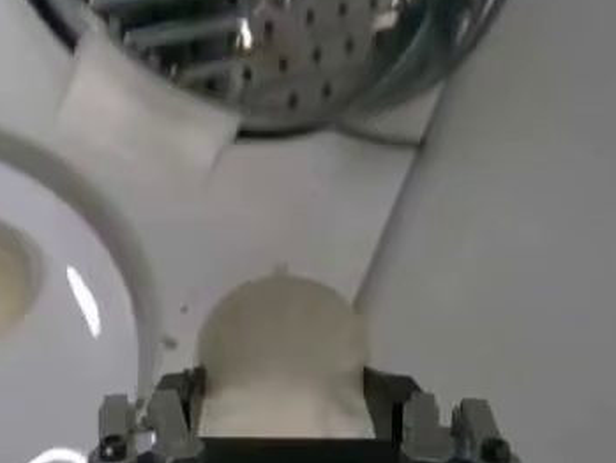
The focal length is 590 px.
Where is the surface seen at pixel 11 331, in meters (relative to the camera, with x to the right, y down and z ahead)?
(-0.224, 0.075, 0.421)

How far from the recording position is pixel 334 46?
1.237 feet

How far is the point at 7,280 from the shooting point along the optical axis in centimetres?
41.8

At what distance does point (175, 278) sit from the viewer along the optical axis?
18.92 inches

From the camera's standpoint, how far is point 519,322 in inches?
16.40

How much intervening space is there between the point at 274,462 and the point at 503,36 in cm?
50.9

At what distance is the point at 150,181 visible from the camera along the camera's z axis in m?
0.47

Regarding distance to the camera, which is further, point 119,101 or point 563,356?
point 563,356

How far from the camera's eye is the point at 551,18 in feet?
1.70

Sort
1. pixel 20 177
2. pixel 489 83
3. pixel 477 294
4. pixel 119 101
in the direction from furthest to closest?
1. pixel 489 83
2. pixel 477 294
3. pixel 20 177
4. pixel 119 101

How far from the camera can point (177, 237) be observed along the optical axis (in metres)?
0.48

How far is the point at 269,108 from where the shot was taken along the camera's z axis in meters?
0.36

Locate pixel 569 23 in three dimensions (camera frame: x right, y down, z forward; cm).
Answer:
(21.0, -16.7, 49.8)

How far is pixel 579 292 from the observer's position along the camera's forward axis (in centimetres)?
38.5

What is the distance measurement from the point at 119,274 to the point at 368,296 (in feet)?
0.77

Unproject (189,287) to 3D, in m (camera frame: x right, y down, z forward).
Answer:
(-0.100, 0.047, 0.486)

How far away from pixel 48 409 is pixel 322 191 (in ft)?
0.96

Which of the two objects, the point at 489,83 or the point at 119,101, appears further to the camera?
the point at 489,83

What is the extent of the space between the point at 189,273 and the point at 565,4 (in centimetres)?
38.6

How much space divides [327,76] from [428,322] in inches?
9.05

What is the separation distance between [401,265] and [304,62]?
0.797ft

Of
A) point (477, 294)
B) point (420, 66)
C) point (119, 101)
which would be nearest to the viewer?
point (119, 101)

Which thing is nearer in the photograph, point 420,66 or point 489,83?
point 420,66
